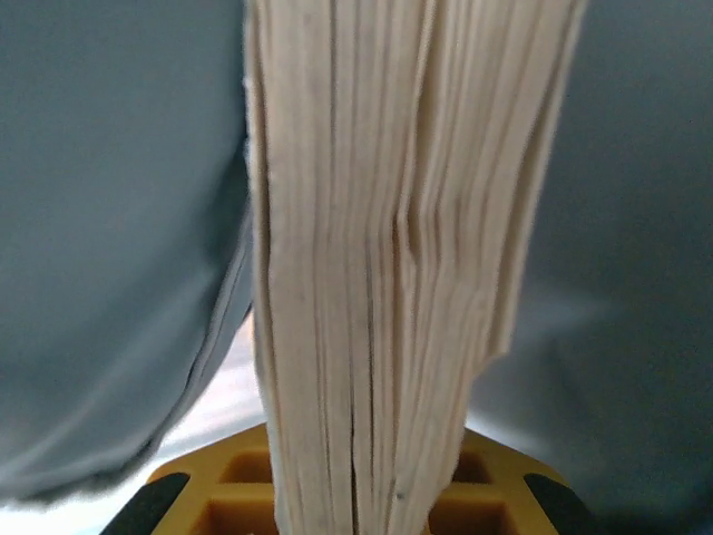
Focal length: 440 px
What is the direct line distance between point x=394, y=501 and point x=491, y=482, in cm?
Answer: ~1.5 cm.
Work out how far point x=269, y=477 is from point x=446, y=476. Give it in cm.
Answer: ~2.8 cm.
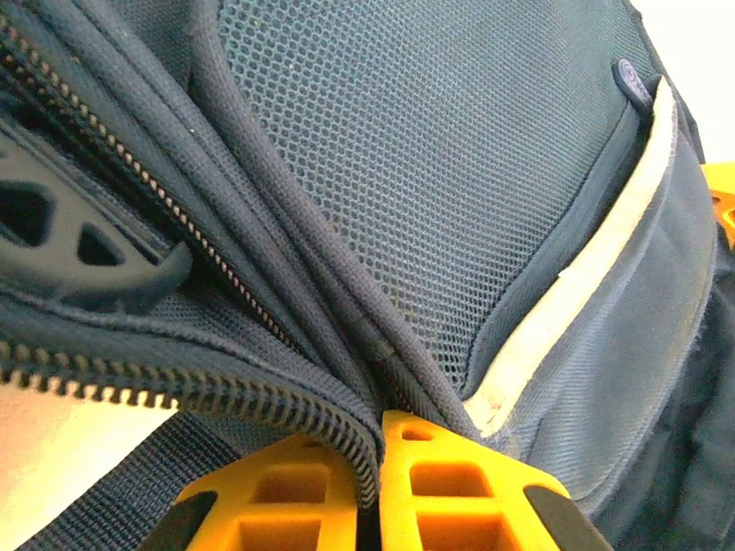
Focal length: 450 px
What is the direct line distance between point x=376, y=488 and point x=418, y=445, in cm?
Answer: ~1.5 cm.
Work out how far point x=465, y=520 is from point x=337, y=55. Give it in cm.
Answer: ~9.0 cm.
